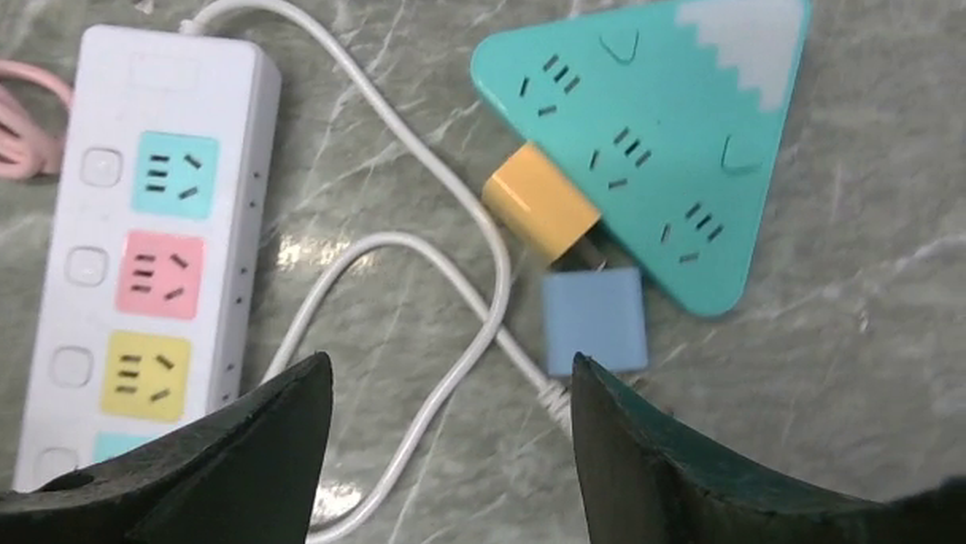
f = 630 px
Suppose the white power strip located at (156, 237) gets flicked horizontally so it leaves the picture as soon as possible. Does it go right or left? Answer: Left.
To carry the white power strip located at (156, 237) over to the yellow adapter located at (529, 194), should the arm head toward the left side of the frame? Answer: No.
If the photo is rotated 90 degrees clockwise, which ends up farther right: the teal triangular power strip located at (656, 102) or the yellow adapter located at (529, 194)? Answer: The teal triangular power strip.
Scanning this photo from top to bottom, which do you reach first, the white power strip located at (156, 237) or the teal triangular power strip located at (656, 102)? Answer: The teal triangular power strip.
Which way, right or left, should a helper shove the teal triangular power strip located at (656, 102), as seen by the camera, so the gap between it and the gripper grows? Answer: Right.
